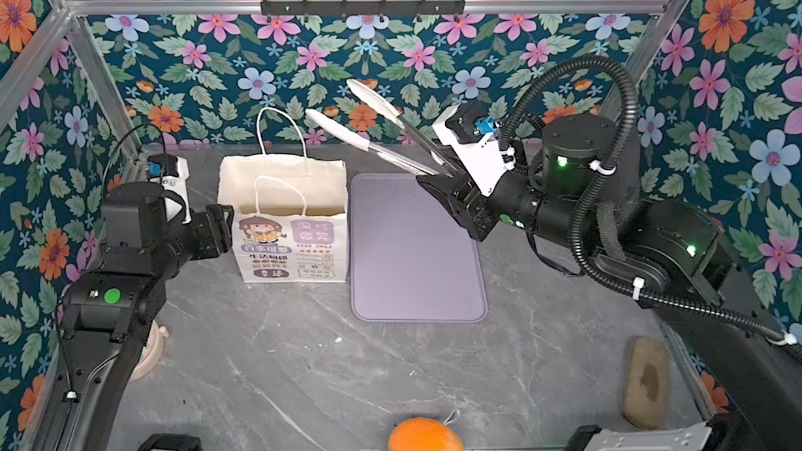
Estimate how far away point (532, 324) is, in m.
0.936
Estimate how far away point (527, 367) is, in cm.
88.3
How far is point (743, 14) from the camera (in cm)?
79.8
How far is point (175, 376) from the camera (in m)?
0.880
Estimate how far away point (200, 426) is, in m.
0.825
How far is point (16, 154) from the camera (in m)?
0.849
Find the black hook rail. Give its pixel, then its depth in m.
(302, 6), 0.934 m
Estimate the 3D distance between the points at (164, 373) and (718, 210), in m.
1.051
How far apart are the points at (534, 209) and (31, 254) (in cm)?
88.7
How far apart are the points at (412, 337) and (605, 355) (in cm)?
35.7
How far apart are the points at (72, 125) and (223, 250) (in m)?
0.606
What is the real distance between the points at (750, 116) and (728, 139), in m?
0.055
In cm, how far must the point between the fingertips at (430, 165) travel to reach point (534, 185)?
14.3
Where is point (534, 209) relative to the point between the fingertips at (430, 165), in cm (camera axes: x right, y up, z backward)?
7.5, -4.8, 12.5
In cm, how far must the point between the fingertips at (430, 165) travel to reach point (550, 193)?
17.8
